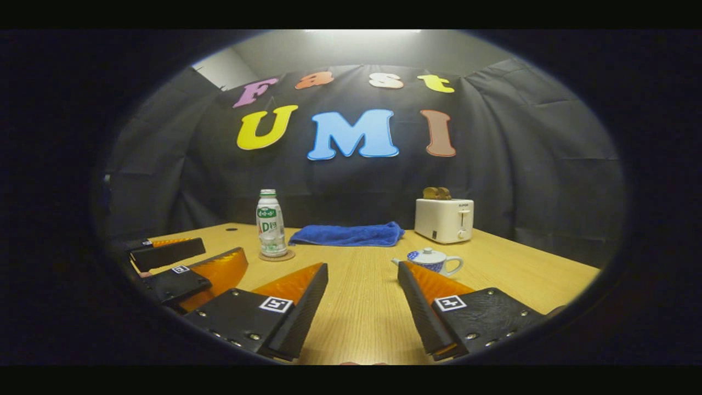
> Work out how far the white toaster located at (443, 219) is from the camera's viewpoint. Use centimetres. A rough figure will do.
46 cm
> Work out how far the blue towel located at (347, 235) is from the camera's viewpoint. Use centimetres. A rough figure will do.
54 cm
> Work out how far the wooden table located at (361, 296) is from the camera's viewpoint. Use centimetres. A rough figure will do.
24 cm
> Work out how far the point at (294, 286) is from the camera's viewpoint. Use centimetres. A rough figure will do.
11 cm
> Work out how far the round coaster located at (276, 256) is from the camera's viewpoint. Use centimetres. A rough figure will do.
39 cm
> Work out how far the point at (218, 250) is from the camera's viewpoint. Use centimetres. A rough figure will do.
40 cm
